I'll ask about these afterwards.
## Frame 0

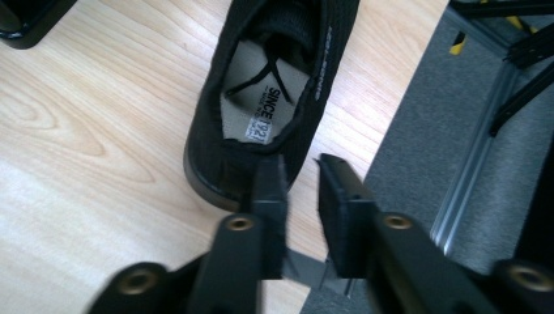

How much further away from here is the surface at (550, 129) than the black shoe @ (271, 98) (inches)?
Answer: 34.9
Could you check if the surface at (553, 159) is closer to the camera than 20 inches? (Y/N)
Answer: N.
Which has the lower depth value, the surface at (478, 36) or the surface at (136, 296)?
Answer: surface at (136, 296)
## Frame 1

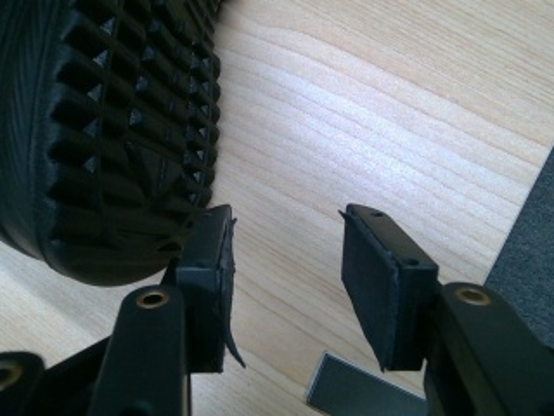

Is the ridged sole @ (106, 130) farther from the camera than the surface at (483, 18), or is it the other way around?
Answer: surface at (483, 18)
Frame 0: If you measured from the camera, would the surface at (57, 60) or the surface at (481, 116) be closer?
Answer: surface at (57, 60)
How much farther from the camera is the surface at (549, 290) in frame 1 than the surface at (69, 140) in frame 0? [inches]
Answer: 22.6
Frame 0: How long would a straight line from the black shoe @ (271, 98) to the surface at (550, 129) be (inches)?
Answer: 55.1
